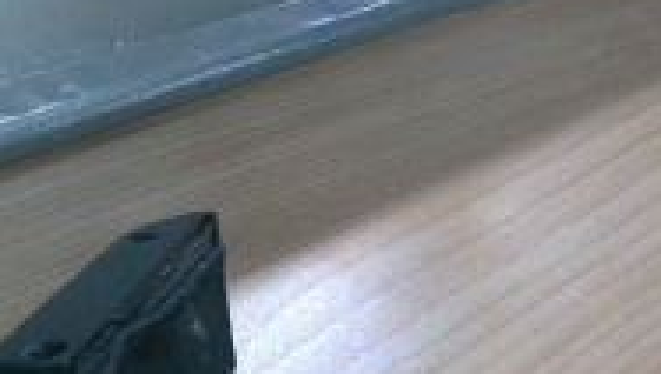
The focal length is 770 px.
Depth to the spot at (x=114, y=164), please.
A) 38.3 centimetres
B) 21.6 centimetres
B
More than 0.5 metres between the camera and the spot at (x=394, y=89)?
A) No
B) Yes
A
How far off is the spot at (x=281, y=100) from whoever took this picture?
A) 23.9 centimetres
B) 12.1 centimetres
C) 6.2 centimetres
A
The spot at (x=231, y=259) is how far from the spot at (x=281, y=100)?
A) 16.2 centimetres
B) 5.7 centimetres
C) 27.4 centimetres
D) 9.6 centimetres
B
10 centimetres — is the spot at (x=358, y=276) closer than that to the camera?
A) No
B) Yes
A
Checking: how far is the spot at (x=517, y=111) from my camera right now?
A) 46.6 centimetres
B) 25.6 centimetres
B
